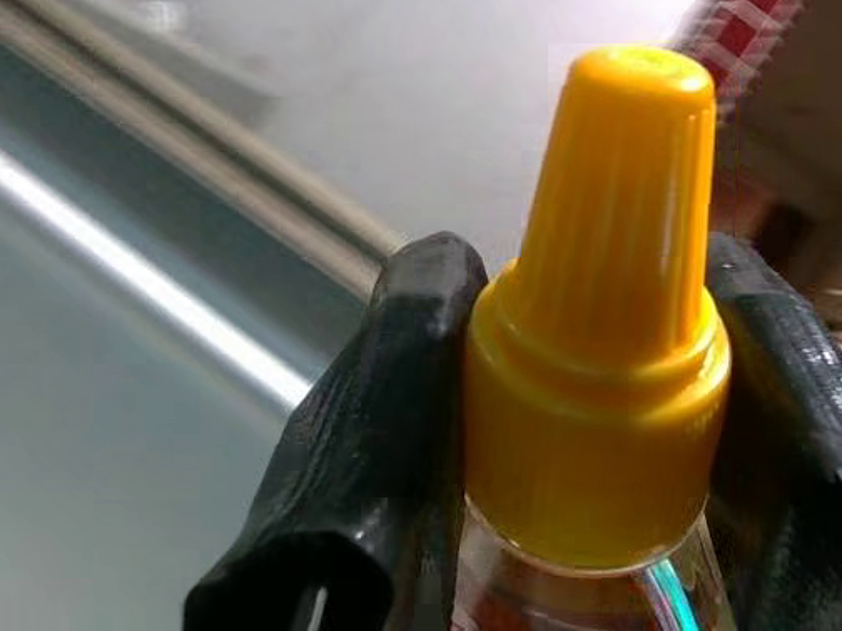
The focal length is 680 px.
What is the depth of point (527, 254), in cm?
6.7
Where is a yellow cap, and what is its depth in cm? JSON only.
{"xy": [597, 351], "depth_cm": 6.3}
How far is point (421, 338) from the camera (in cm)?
6.7
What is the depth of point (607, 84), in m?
0.06
